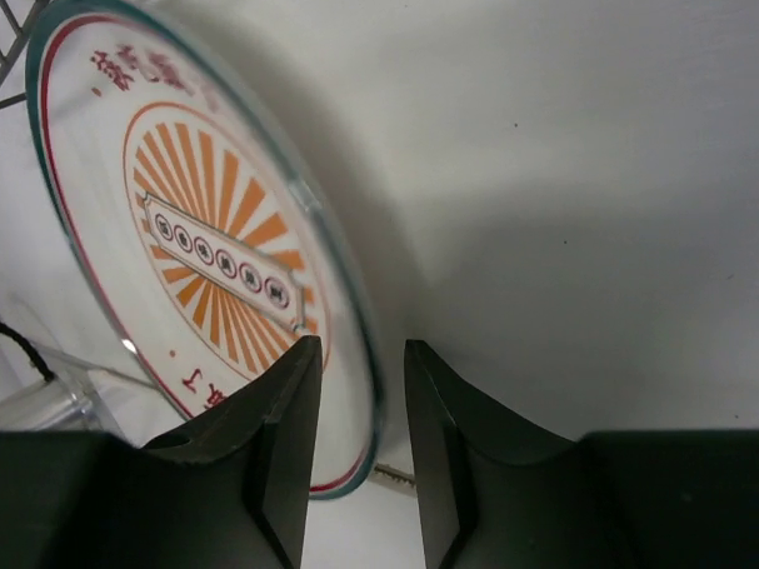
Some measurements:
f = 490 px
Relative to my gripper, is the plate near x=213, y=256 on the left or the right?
left
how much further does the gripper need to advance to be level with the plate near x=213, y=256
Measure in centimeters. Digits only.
4.1
